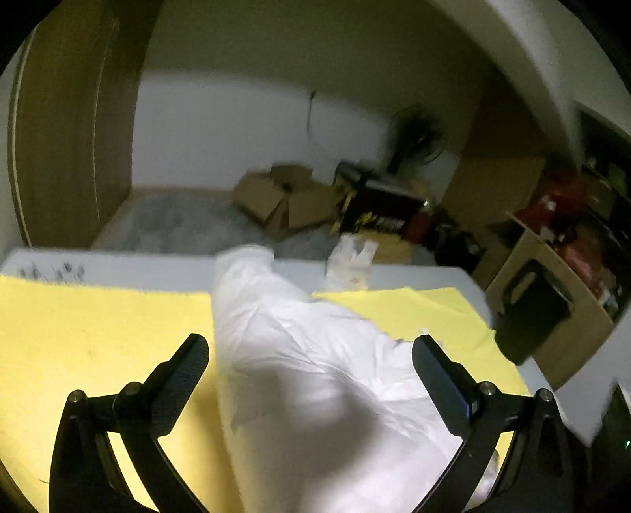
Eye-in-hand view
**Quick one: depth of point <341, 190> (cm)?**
161.7

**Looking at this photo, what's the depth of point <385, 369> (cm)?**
28.9

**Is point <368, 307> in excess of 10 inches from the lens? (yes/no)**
Yes.

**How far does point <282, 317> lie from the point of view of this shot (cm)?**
29.4

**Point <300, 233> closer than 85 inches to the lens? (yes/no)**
Yes.

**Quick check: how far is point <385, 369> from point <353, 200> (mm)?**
1320

